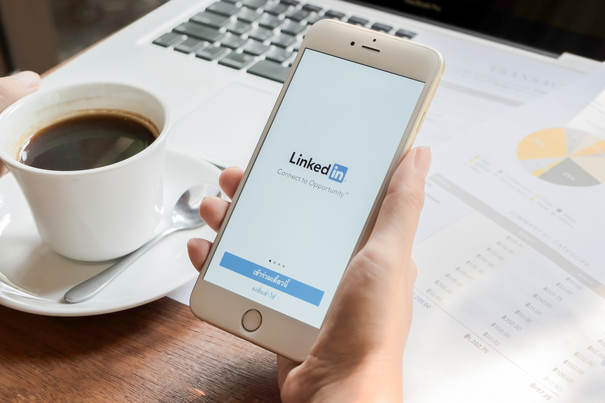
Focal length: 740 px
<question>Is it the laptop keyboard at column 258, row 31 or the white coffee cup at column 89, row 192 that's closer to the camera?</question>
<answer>white coffee cup</answer>
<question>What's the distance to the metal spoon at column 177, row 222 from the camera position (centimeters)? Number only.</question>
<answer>40.1</answer>
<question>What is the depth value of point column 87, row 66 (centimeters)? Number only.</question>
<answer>53.1</answer>
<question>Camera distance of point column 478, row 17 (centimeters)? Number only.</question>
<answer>56.4</answer>
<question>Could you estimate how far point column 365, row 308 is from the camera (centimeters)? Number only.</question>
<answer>31.6</answer>
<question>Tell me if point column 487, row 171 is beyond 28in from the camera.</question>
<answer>no</answer>
